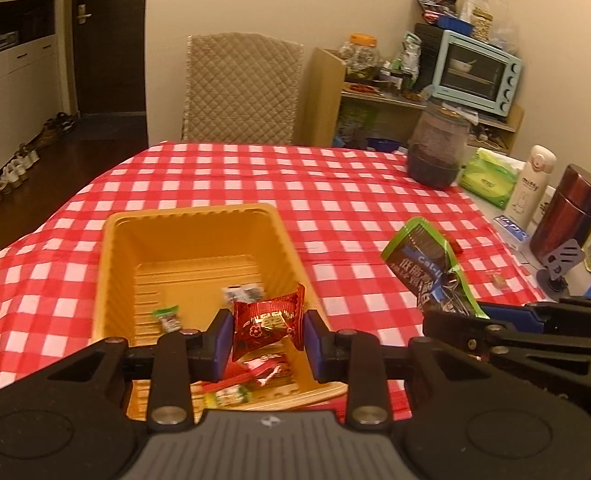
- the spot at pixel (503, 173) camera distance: 68.2 centimeters
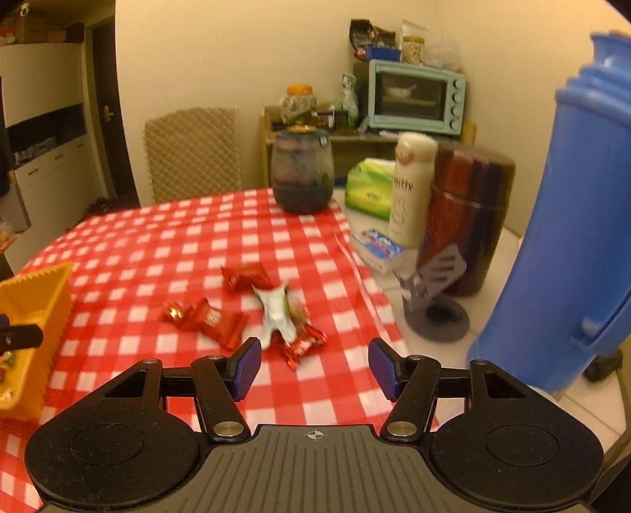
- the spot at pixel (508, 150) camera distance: 86.1 centimeters
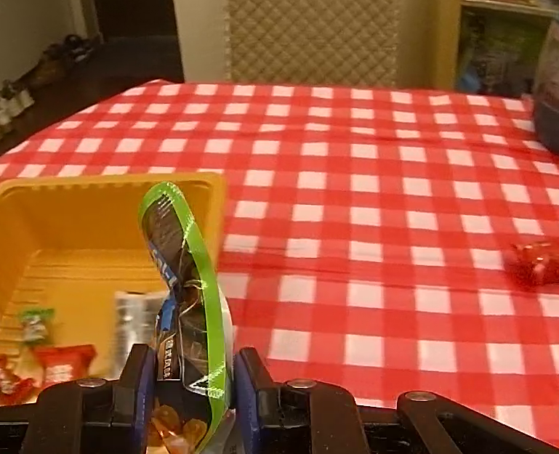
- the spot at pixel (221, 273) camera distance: 45.1 centimeters
